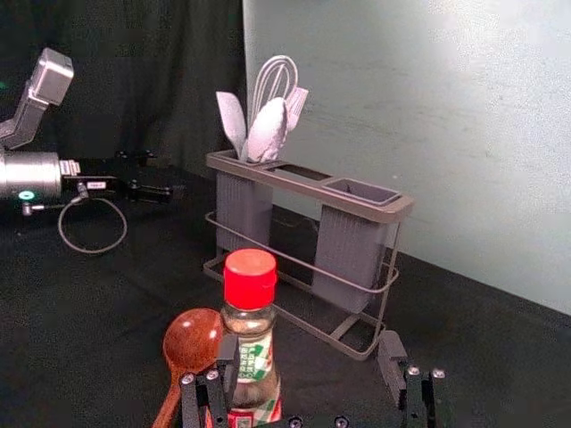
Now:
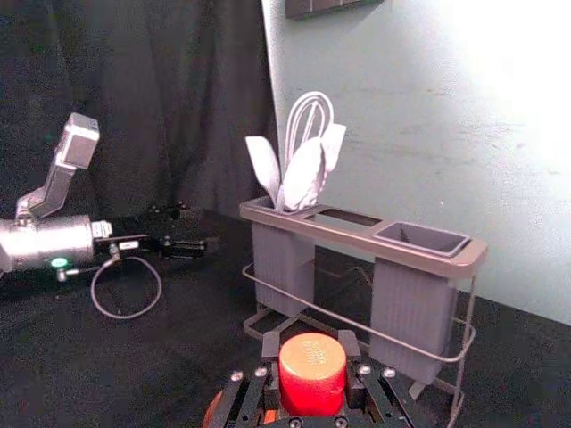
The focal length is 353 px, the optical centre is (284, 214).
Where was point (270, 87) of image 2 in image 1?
[243, 49]
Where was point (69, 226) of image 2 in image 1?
[37, 161]
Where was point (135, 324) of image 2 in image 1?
[99, 260]
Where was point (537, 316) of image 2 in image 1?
[456, 274]
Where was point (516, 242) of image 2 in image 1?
[453, 217]
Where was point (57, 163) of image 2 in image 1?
[29, 96]
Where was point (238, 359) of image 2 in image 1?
[198, 294]
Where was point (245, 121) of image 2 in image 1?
[216, 80]
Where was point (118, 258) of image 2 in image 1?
[86, 195]
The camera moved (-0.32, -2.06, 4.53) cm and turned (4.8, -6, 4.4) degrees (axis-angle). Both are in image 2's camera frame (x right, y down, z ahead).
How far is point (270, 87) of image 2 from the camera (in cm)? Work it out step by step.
Match in image 1: (243, 49)
Lens distortion: small
Corrected for the turn = (243, 49) rotated by (-4.8, 6, -4.4) degrees = (270, 87)
Disparity in x = 270 - 270 = 0 px, too small to triangulate
Depth ≈ 104.7 cm
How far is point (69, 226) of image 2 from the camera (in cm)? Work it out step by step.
Match in image 1: (37, 161)
Lens distortion: small
Corrected for the turn = (37, 161) rotated by (-4.8, 6, -4.4) degrees = (88, 210)
Disparity in x = 88 - 69 = 19 px
Pixels from centre = 88 - 284 = -196 px
Depth = (focal length · move right - pixels from centre · move ahead) / disparity = (353 · (-0.32) - (-196) · 4.53) / 19 = (-112.96 - (-887.88)) / 19 = 774.92 / 19 = 40.8 cm
